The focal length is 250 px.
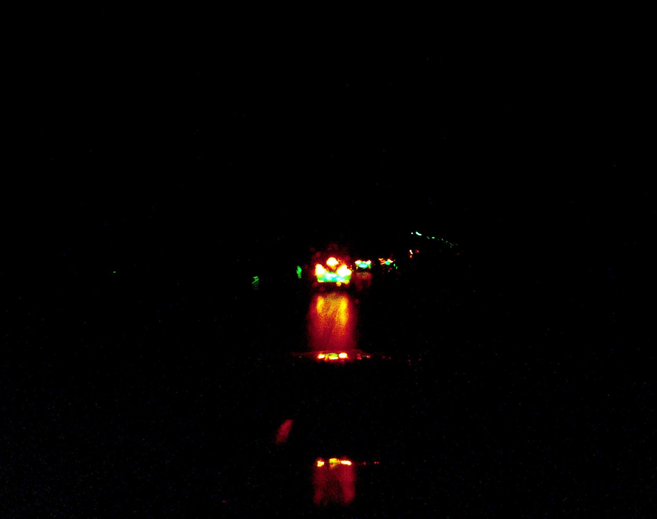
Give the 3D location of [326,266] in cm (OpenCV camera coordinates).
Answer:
(-30, 42, 1197)

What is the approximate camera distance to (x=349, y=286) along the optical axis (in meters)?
12.6

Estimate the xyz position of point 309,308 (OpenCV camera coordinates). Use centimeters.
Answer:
(-71, 152, 749)

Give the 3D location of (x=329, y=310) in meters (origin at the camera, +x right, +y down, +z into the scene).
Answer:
(-0.11, 1.52, 7.21)

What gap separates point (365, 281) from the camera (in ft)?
51.8

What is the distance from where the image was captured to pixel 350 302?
336 inches

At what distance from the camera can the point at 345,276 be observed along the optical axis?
12.1 meters

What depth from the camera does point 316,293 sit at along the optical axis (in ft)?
38.1

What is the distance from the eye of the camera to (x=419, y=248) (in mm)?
19376

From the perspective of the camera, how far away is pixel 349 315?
22.0 feet

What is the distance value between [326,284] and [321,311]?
15.7 feet

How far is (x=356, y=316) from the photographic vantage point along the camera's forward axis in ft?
20.7

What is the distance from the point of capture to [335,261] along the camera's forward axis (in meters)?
12.3

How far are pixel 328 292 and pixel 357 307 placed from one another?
3.81 m
